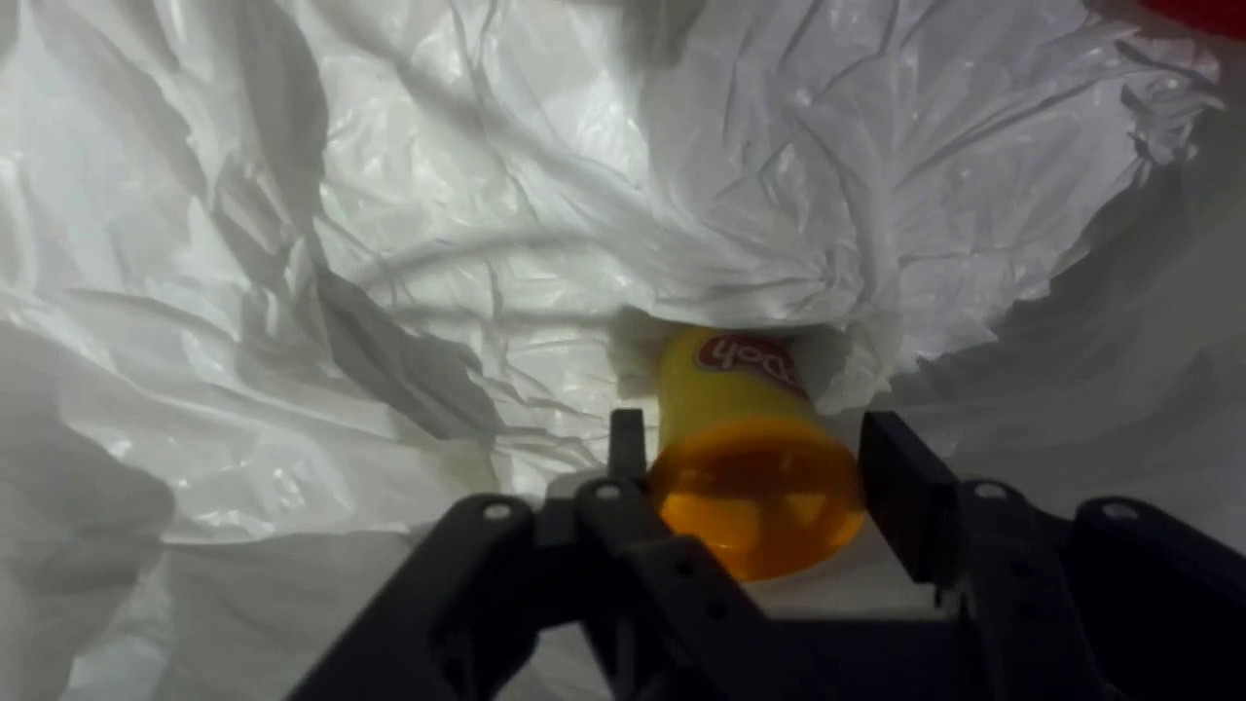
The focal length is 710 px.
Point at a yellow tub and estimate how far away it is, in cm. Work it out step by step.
Location: (725, 393)
Edges: (666, 341), (808, 568)
Apparent span = √((808 − 666)² + (568 − 341)²) = 268 px
Actual span ≈ 6.9 cm
Depth = focal length × actual span / apparent span = 710 × 6.9 / 268 = 18.3 cm
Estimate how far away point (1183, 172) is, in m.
0.165
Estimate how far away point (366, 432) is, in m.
0.170
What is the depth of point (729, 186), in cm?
16.9
